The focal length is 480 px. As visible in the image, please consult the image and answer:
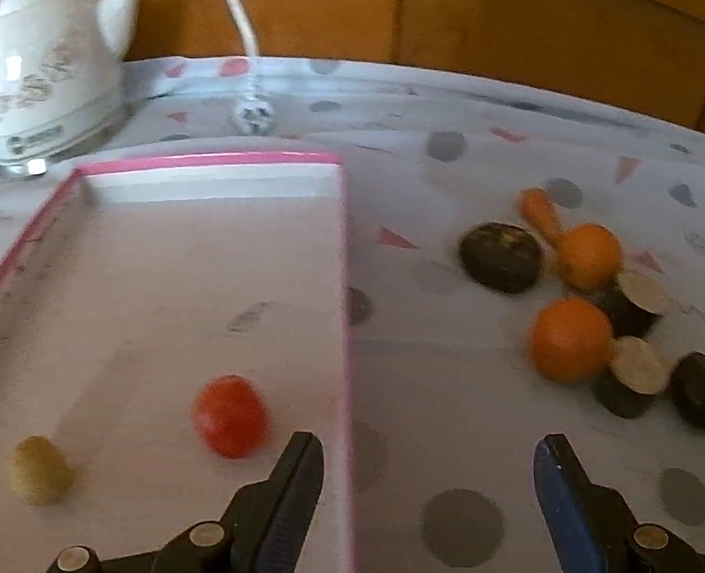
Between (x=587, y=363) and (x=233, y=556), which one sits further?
(x=587, y=363)

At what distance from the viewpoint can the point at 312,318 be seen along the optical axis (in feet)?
0.728

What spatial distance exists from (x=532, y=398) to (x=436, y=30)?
0.403m

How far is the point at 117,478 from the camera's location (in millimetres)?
158

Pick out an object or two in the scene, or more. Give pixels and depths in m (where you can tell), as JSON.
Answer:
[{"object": "white kettle", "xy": [45, 80]}, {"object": "pink-rimmed tray", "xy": [346, 273]}, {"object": "small yellow fruit", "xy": [39, 470], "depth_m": 0.135}, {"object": "red tomato", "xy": [230, 416], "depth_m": 0.154}]

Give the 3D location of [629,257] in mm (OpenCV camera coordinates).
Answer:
(191, -22, 290)

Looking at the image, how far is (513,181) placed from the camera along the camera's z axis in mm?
346

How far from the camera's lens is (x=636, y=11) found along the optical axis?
391mm

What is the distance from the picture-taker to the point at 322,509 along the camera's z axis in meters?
0.155

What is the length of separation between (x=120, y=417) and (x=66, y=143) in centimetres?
29.5

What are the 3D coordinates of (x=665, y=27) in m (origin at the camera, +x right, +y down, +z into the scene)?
(0.338, -0.306, 0.395)

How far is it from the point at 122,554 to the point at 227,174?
22.5cm

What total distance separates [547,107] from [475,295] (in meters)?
0.327

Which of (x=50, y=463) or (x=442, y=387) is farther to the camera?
(x=442, y=387)

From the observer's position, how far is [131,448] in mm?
169

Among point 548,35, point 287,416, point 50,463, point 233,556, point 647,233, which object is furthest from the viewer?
point 548,35

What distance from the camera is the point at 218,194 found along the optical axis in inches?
11.67

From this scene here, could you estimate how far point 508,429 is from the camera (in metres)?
0.185
